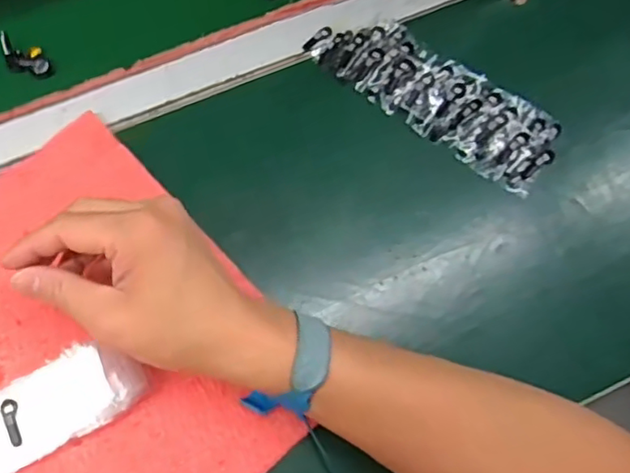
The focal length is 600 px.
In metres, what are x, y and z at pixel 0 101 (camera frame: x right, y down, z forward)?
(-0.273, -0.118, 0.479)

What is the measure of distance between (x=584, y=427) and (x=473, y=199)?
170 mm

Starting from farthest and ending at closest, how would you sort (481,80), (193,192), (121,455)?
(481,80)
(193,192)
(121,455)

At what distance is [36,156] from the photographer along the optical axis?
397 mm

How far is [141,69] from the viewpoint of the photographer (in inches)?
17.59

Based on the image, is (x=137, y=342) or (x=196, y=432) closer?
(x=137, y=342)

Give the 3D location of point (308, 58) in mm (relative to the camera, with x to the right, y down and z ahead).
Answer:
(-8, -140, 479)

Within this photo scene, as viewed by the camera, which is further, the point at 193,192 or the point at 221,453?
the point at 193,192

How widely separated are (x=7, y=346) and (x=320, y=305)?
207 mm

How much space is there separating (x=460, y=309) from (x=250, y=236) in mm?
149

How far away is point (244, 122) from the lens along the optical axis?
1.483ft

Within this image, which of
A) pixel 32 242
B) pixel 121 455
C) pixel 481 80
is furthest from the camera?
pixel 481 80

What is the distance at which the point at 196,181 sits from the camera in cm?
43.4

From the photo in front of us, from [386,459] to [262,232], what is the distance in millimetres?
165

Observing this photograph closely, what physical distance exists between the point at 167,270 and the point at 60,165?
0.505ft

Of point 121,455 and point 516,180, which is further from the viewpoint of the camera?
point 516,180

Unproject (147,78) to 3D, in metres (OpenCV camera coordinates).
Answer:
(-0.129, -0.122, 0.444)

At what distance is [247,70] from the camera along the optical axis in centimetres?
46.7

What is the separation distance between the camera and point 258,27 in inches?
18.90

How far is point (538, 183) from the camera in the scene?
18.65 inches

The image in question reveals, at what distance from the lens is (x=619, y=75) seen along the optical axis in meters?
0.703

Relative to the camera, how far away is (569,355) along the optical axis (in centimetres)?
45.1

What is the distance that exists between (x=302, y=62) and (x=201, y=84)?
0.081 meters
